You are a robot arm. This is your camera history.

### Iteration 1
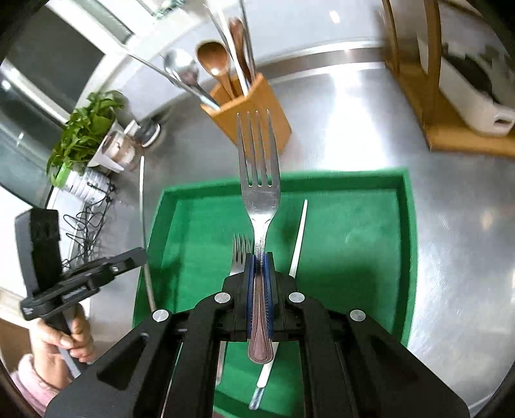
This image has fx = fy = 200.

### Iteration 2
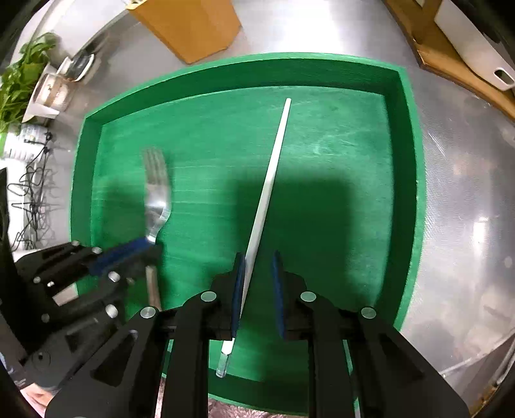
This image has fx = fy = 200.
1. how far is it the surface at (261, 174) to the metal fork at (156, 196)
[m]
I'd say 0.083 m.
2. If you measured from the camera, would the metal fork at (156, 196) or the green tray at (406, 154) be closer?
The green tray is closer.
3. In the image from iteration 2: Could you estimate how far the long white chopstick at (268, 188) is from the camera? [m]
Looks like 0.128 m.
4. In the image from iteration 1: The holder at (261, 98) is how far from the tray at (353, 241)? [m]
Approximately 0.179 m.
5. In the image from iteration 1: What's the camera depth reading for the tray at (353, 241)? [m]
Somewhere near 0.169 m.
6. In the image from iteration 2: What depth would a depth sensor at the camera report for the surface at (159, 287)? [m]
Depth: 0.153 m.
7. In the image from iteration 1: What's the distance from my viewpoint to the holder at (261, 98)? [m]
Somewhere near 0.196 m.
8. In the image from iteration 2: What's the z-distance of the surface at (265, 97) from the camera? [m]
0.131 m from the camera.
